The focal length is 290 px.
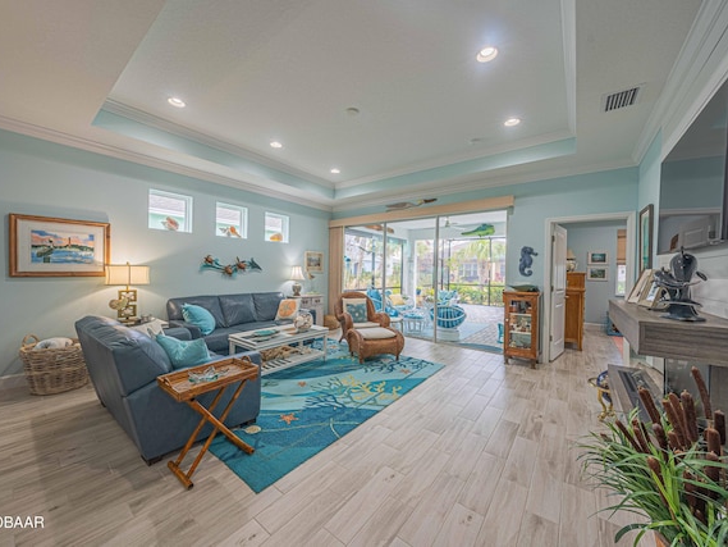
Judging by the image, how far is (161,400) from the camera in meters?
1.86

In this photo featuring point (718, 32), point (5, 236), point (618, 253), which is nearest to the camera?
point (718, 32)

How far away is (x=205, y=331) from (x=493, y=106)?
4344 millimetres

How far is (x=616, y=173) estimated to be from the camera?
388 cm

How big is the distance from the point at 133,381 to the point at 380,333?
9.68 ft

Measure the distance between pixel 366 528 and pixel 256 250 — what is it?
459 centimetres

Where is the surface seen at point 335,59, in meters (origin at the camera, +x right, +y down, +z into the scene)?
(-0.25, -1.78, 2.41)

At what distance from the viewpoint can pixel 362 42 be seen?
7.33 feet

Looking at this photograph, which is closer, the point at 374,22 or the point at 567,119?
the point at 374,22

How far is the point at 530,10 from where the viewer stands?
6.47 ft

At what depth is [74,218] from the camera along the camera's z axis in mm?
3282

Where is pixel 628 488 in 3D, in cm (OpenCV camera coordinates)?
(80, 65, 91)

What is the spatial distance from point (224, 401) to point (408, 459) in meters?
1.43

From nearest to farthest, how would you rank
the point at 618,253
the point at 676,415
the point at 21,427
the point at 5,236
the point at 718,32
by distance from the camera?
the point at 676,415 → the point at 718,32 → the point at 21,427 → the point at 5,236 → the point at 618,253

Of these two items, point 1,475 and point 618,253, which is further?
point 618,253

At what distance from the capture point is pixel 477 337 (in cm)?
561

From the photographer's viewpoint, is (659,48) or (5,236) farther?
(5,236)

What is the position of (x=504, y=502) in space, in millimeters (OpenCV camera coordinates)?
(807, 1329, 1716)

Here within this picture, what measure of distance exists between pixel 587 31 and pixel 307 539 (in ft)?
10.6

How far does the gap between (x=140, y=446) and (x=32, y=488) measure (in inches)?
22.2

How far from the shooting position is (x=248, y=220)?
511 cm

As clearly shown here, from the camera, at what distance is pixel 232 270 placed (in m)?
4.82

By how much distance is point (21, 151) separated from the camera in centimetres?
293
